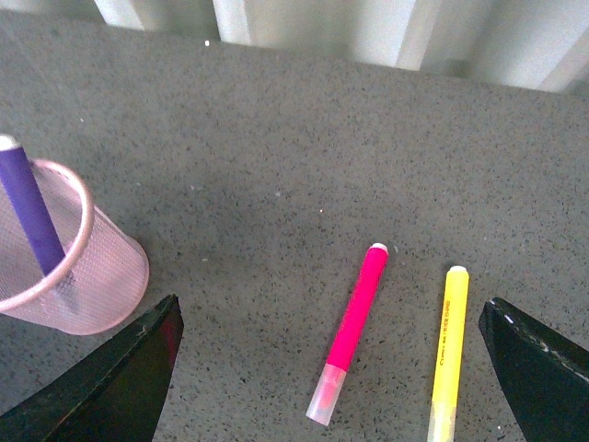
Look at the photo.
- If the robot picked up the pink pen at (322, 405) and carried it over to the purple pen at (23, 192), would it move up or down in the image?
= up
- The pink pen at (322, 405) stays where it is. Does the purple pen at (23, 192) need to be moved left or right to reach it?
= right
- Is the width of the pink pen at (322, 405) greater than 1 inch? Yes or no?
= No
